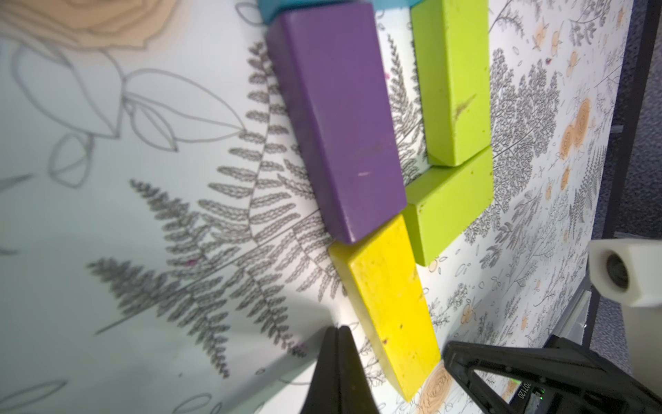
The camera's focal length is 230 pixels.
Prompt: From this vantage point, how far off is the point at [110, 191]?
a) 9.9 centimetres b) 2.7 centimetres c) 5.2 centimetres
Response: c) 5.2 centimetres

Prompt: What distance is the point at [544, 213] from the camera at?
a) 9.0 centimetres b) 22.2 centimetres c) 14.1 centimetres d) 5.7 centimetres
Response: b) 22.2 centimetres

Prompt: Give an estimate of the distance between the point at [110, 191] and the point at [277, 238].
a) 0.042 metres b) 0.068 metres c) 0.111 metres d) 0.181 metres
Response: a) 0.042 metres

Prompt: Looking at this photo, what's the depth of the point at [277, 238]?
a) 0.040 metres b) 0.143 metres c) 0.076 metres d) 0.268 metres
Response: c) 0.076 metres

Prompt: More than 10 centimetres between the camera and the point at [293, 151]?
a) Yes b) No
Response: b) No

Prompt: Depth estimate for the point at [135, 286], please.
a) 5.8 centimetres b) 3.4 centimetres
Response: a) 5.8 centimetres

